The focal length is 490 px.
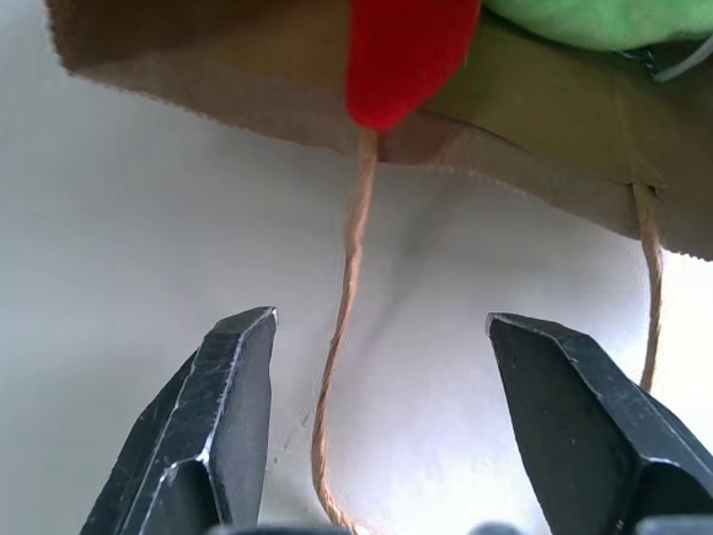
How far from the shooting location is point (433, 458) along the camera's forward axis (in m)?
0.126

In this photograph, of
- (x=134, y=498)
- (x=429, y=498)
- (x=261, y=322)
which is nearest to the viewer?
(x=134, y=498)

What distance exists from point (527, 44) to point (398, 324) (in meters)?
0.082

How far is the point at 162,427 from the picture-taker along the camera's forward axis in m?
0.062

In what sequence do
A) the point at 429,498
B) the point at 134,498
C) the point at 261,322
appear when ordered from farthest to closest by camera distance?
the point at 429,498 → the point at 261,322 → the point at 134,498

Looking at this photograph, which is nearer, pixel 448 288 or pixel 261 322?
pixel 261 322

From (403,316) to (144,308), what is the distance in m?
0.070

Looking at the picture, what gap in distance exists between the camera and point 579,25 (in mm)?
120

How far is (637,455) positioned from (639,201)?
84 millimetres

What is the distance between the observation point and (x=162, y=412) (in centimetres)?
6.4

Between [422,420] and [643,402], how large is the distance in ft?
0.228

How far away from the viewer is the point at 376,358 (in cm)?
13.2

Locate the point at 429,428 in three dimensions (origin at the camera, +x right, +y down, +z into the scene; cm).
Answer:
(1.9, 4.3, 12.8)

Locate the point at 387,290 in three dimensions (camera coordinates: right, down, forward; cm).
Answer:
(0.9, 0.7, 13.8)

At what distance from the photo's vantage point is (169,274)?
0.131 metres

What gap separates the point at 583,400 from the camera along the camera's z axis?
2.73 inches

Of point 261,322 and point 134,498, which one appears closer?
point 134,498

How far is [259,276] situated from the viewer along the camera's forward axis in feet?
0.439

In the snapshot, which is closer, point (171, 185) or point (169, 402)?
point (169, 402)

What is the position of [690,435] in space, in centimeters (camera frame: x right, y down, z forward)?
(4.3, 2.2, 6.3)

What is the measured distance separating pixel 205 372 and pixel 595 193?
10.5 centimetres

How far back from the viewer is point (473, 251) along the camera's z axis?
0.144 metres
